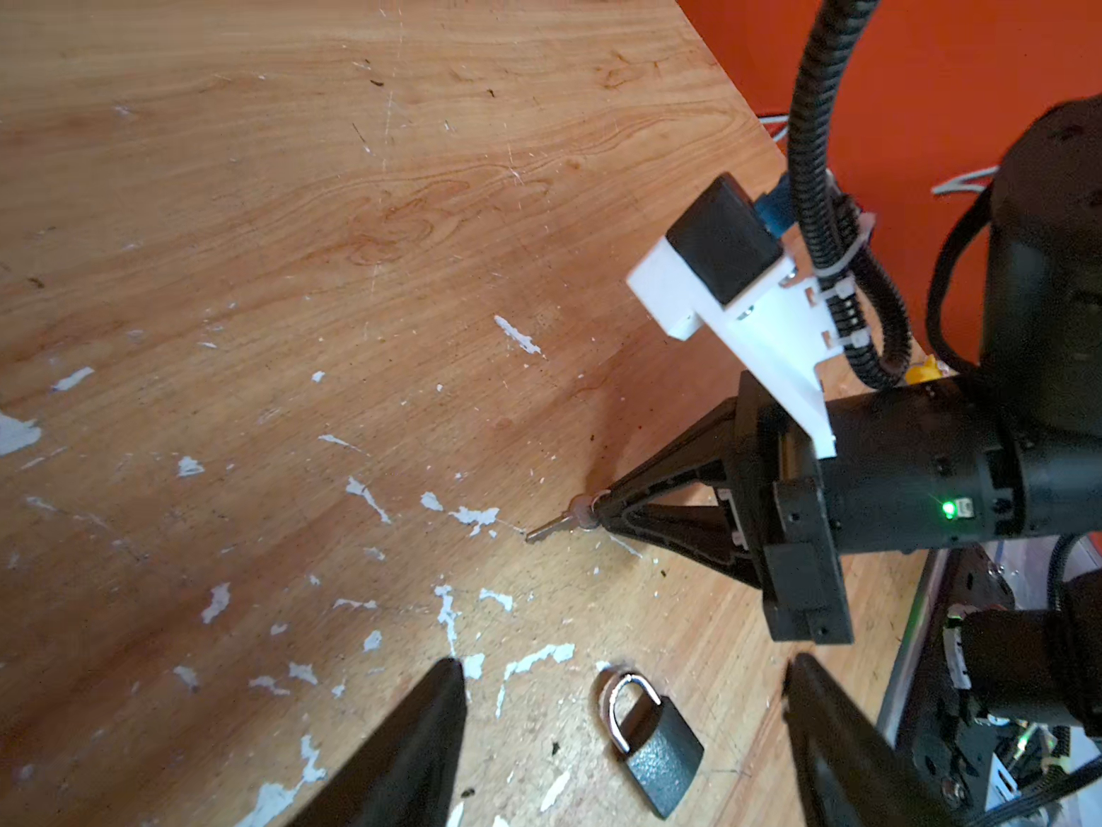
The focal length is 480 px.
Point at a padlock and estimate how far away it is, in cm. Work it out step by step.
Pixel: (660, 750)
Edge pixels: (621, 759), (683, 718)
Span in pixels = sqrt((683 - 621)^2 + (759 - 718)^2) = 74 px
Actual span ≈ 3.1 cm
Depth = focal length * actual span / span in pixels = 480 * 3.1 / 74 = 20.1 cm
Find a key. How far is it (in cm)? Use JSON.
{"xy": [576, 517], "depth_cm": 23.1}
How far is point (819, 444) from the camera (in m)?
0.162
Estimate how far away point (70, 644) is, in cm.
13.9
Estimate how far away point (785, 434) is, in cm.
17.2
